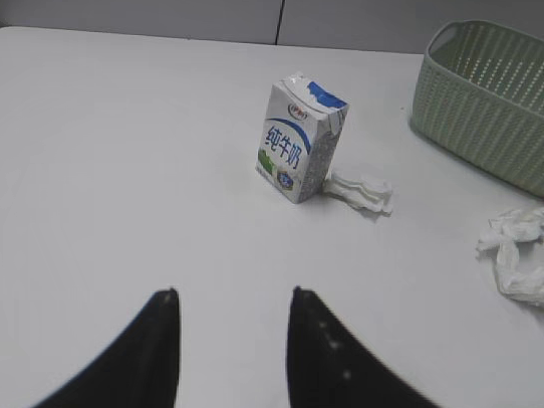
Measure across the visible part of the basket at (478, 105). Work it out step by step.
Actual span ≈ 17.3 cm
Opposite edges: (477, 21), (477, 165)
Span in pixels = 165 - 21 = 144 px
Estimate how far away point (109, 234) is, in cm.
44.4
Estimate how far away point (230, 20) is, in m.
0.684
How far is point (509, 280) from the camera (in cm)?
43.3
